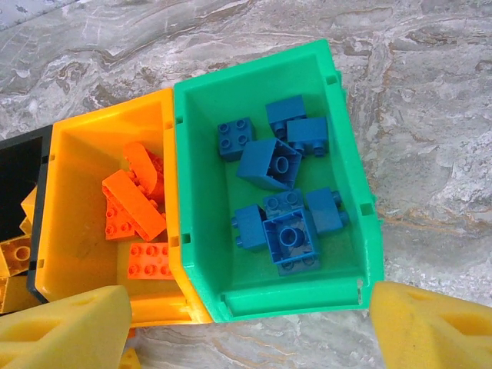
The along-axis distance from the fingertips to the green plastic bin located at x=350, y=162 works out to 10.0 centimetres.
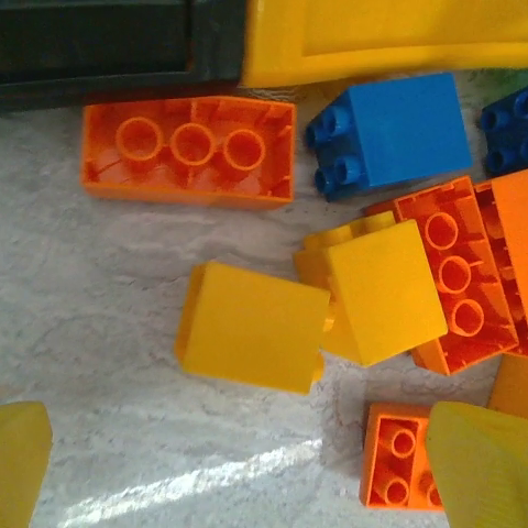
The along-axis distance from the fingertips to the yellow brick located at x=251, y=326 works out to 3.5 centimetres.
